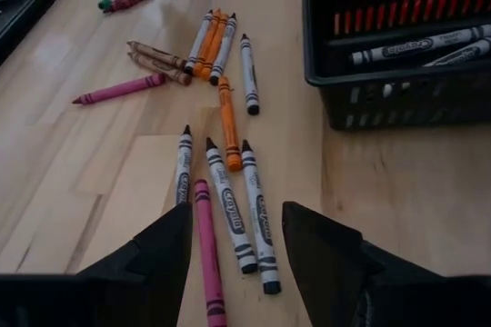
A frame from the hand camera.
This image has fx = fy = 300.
Question: Would you need to slide right to line up with the pink crayon located at (155, 80)? Return a boolean.
Answer: false

Question: What's the along-axis gap between the gripper tips and the orange crayon located at (233, 150)? In centimeters, please.
Answer: 8.1 cm

Question: In the gripper's frame, what is the left/right and up/down move toward the black basket located at (453, 94)? In centimeters, please.
Answer: 9.8 cm right, 4.1 cm up

Question: Find how much the pink crayon located at (155, 80) is above or below the end effector axis, per the wrist camera. In centimeters, please.
Answer: 3.9 cm up

